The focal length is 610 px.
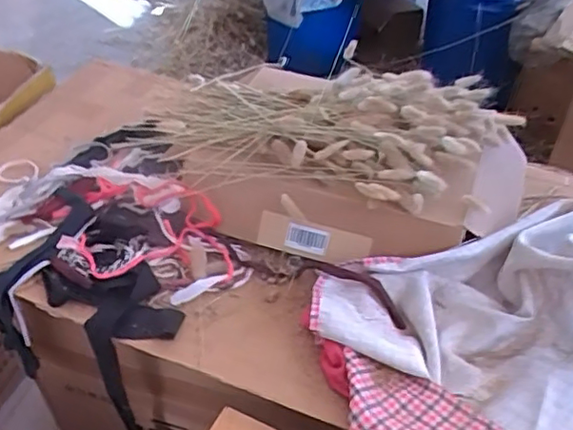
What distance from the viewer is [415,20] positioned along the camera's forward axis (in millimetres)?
1792

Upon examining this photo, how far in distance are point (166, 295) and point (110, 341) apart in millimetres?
77

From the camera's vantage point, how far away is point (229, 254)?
2.438 ft

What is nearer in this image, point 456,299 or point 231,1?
point 456,299

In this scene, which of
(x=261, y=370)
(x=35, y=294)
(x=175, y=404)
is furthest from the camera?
(x=175, y=404)

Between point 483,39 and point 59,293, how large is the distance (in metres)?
1.129

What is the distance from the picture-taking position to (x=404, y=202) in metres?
0.652

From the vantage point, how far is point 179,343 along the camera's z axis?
2.106 feet

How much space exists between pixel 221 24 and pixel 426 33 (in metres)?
0.799

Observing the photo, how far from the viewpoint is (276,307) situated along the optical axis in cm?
67.5

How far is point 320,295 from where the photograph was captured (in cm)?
62.8

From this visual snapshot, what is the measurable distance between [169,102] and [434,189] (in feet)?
1.348

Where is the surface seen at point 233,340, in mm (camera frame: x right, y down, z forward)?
(-56, 132, 642)

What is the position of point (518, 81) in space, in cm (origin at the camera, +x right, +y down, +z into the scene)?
(58.6, -33.8, 153.3)

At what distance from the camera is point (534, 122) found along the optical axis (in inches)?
61.23

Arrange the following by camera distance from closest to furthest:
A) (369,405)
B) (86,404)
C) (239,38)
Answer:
(369,405)
(86,404)
(239,38)

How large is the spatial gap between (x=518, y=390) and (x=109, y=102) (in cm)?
74.5

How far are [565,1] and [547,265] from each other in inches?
34.28

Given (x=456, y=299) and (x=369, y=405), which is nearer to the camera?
(x=369, y=405)

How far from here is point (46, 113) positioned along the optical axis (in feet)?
3.320

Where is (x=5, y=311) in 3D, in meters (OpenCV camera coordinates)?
(-0.339, 0.116, 0.731)

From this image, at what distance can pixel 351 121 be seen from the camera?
69.0 centimetres
